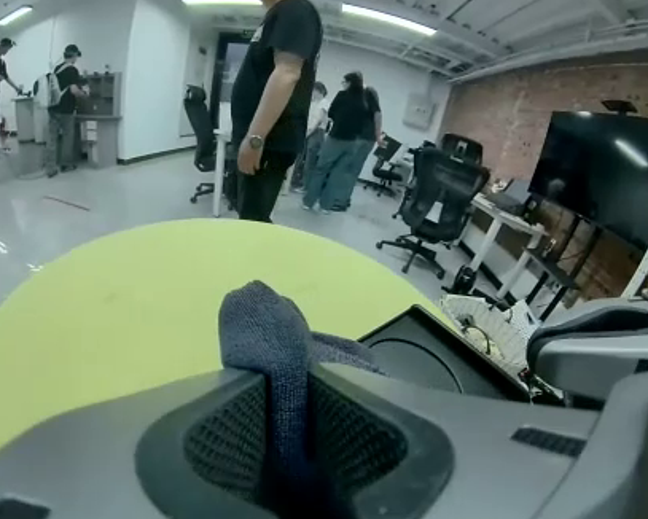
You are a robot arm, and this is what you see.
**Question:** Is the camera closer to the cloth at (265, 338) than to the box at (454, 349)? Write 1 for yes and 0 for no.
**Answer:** 1

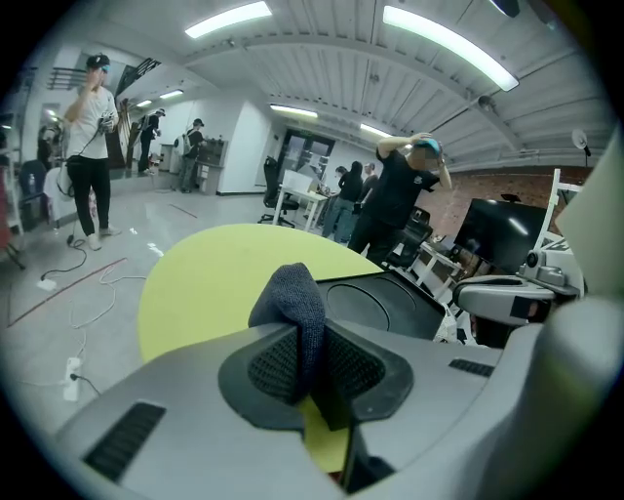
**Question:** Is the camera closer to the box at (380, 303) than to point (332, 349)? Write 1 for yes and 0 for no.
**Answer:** 0

